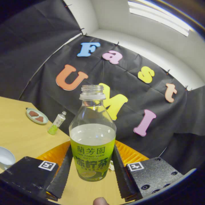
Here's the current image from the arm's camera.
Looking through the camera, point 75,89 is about 89 centimetres away.
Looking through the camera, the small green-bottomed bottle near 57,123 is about 54 centimetres away.
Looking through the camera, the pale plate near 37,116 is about 62 centimetres away.
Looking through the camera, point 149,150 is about 74 centimetres away.
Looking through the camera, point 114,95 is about 91 centimetres away.
